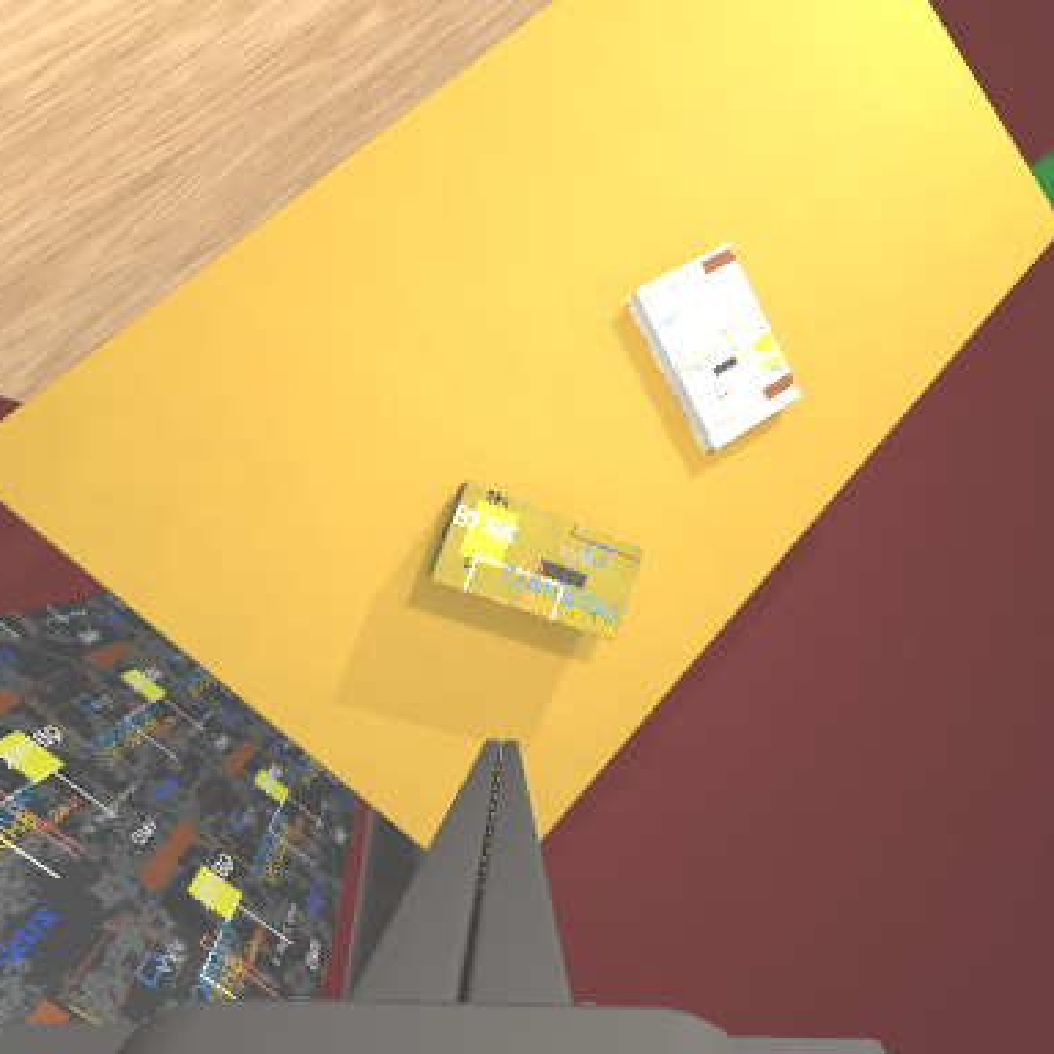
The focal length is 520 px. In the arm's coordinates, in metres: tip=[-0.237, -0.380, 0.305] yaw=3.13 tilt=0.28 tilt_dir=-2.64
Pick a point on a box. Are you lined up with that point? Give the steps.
Box: pixel (533, 561)
Where the gripper would land: (439, 592)
Error right in the picture ≈ 0.073 m
Error up in the picture ≈ 0.035 m
Picture right, in the arm's axes = (cos(yaw), sin(yaw)) = (cos(3.13), sin(3.13)) = (-1.000, 0.012)
Picture up, in the arm's axes = (-sin(yaw), cos(yaw)) = (-0.012, -1.000)
Move = error right × picture right + error up × picture up = 0.073 × (-1.000, 0.012) + 0.035 × (-0.012, -1.000) = (-0.073, -0.034) m
New position = tip + move = (-0.237, -0.380) + (-0.073, -0.034) = (-0.310, -0.414) m
Length of the move = √((-0.073)² + (-0.034)²) = 0.081 m
Lined up (within 0.02 m)? 0.081 ≥ 0.02, so no
